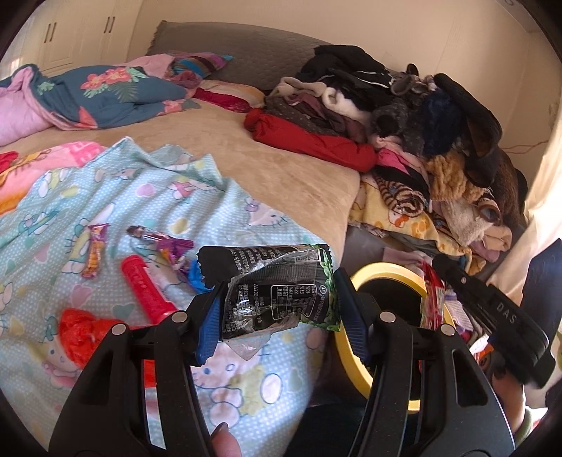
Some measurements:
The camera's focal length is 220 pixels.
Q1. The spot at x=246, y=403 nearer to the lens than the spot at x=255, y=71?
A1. yes

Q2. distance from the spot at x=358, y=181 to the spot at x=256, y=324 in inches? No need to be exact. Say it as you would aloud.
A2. thirty-three inches

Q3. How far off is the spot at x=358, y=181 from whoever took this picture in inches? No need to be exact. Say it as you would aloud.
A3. thirty-three inches

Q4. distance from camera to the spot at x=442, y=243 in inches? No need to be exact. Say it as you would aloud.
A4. thirty inches

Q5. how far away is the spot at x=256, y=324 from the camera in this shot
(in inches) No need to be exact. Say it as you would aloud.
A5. four inches

